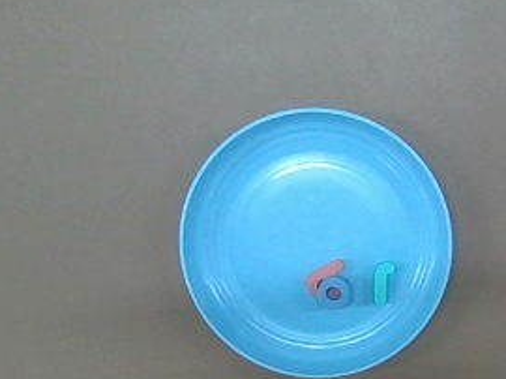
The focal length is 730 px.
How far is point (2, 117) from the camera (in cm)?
52.5
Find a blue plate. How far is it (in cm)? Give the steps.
Pixel: (313, 233)
Endpoints: (180, 242), (450, 242)
Apparent size = 450 - 180 = 270 px
Real size: about 19.5 cm
Depth = focal length * real size / apparent size = 730 * 19.5 / 270 = 52.7 cm
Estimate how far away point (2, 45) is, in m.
0.515
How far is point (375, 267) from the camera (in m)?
0.543
